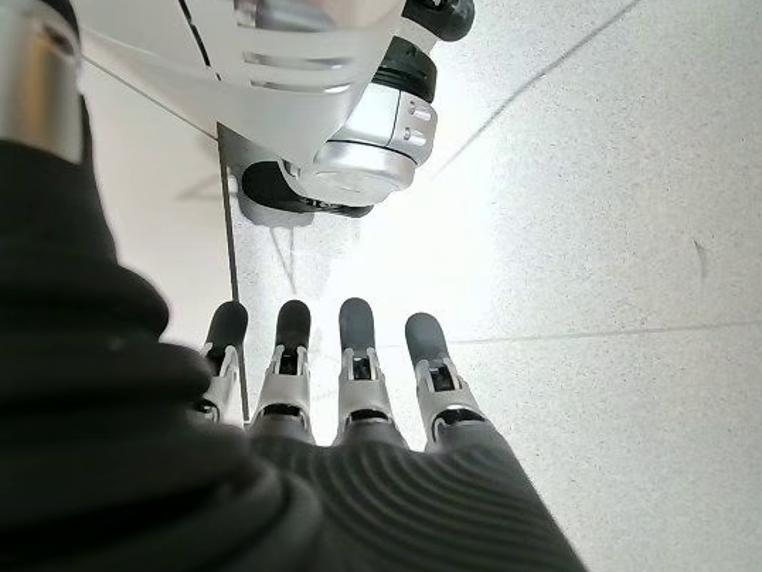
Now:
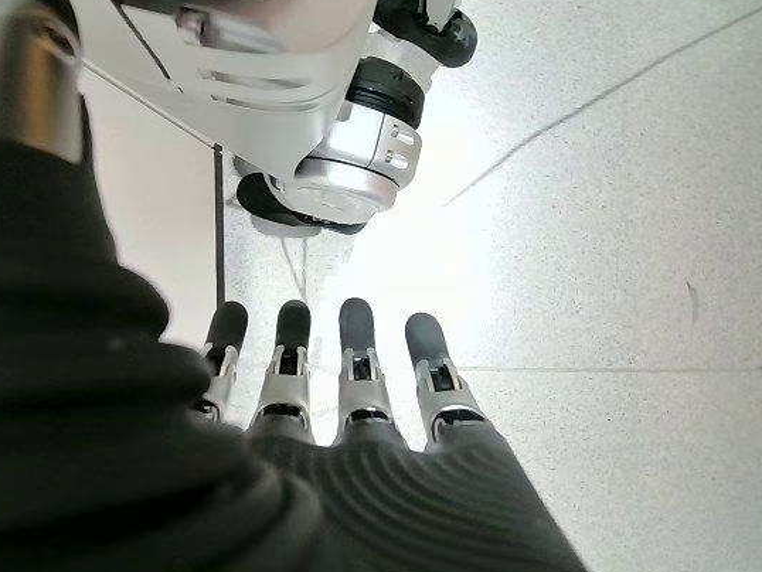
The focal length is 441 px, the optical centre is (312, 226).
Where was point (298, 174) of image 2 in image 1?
[316, 158]
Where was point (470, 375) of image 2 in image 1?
[486, 349]
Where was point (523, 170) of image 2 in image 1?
[527, 141]
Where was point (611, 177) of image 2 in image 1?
[615, 142]
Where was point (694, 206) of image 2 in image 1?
[699, 164]
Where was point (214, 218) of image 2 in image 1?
[223, 212]
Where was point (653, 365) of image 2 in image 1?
[665, 325]
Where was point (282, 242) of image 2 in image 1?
[291, 231]
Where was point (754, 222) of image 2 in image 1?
[757, 177]
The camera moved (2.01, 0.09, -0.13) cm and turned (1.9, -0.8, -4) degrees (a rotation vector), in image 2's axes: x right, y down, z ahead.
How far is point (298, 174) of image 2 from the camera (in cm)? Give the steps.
In image 1: (316, 158)
Lens distortion: small
With the camera's turn undone = (316, 158) rotated by (-1.9, 0.8, 4) degrees = (326, 174)
Shift in x = 326 - 298 = 28 px
Pixels from centre = 326 - 312 = 14 px
Depth = (focal length * move right - pixels from centre * move ahead) / shift = (441 * 2.01 - 14 * (-0.13)) / 28 = (886.41 - (-1.82)) / 28 = 888.23 / 28 = 31.7 cm
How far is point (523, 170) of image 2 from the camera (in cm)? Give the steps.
In image 1: (527, 141)
Lens distortion: small
With the camera's turn undone = (527, 141) rotated by (-1.9, 0.8, 4) degrees = (538, 171)
Shift in x = 538 - 523 = 15 px
Pixels from centre = 538 - 312 = 226 px
Depth = (focal length * move right - pixels from centre * move ahead) / shift = (441 * 2.01 - 226 * (-0.13)) / 15 = (886.41 - (-29.38)) / 15 = 915.79 / 15 = 61.1 cm
